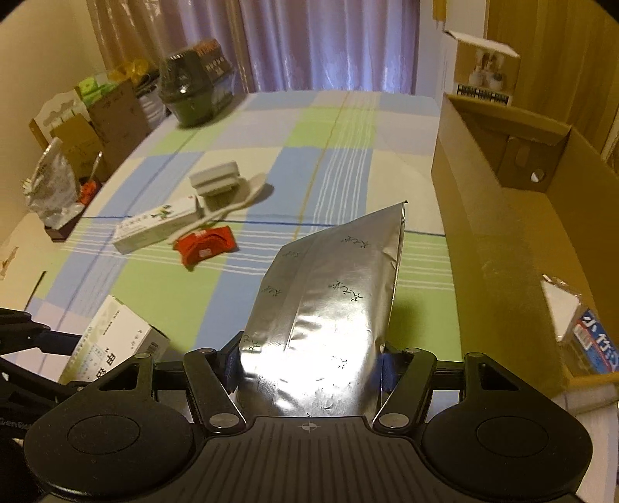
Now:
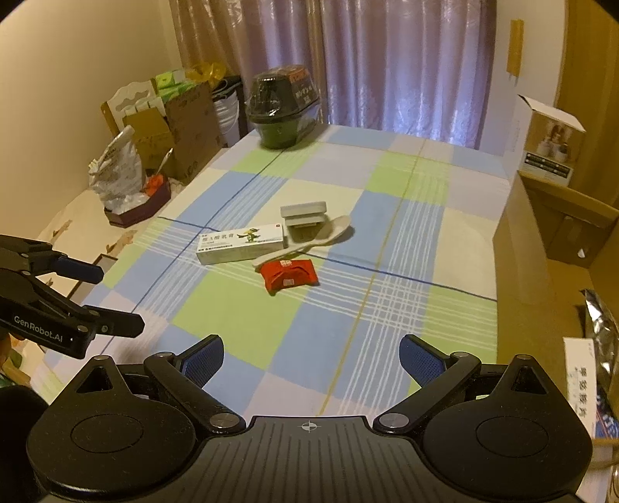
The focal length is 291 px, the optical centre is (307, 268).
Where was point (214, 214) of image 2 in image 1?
[132, 201]
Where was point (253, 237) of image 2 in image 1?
[166, 214]
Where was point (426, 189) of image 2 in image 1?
[351, 136]
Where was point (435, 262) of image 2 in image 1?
[367, 205]
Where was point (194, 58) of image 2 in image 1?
[116, 59]
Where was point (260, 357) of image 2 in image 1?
[183, 340]
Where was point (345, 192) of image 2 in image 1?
[263, 152]
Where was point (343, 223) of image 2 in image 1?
[259, 182]
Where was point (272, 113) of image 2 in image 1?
[183, 90]
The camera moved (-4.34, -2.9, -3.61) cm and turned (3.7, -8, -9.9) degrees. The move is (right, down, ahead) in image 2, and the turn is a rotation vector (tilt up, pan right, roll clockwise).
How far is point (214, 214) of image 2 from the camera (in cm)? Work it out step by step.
In image 1: (132, 201)
Lens distortion: too large to triangulate
Depth ≈ 48.3 cm
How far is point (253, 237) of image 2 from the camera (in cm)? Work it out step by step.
In image 1: (166, 214)
Lens distortion: too large to triangulate
Depth ≈ 39.5 cm
